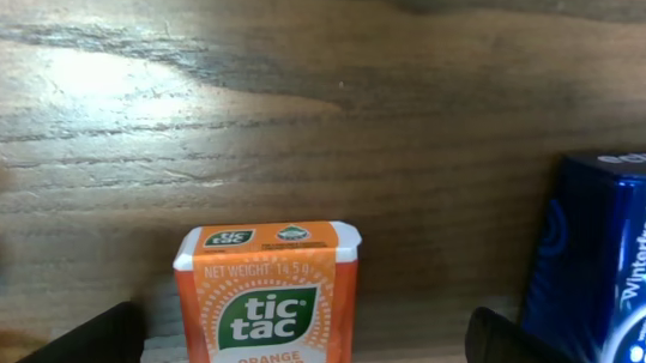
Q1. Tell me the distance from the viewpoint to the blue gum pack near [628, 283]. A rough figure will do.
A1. 8 centimetres

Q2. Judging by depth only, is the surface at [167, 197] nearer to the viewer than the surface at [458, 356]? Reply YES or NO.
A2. YES

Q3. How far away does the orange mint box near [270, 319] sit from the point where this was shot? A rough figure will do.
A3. 8 centimetres

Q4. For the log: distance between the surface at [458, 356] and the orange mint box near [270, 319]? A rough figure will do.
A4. 7 centimetres

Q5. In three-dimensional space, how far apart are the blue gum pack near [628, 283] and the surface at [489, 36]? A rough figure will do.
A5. 6 centimetres

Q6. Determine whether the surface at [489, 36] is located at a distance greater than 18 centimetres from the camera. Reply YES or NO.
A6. NO

